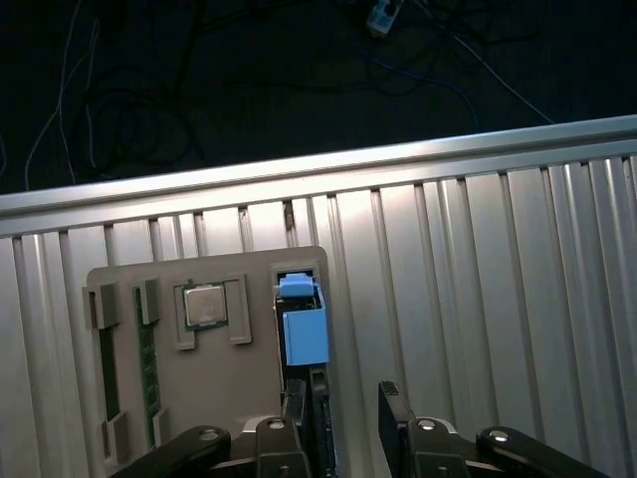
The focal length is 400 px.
If pixel size alone were used to judge real size, would that method overestimate or underestimate the disk at (304, 333) relative to the processor chip at (206, 305)?
Answer:
Overestimate.
Sliding the processor chip at (206, 305) straight sideways in the image until it meets the disk at (304, 333), which direction would it travel: left or right?
Answer:
Right.
If you trim the photo inward from its left edge, which gets cut off first, the disk at (304, 333) or the processor chip at (206, 305)?
Answer:
The processor chip.
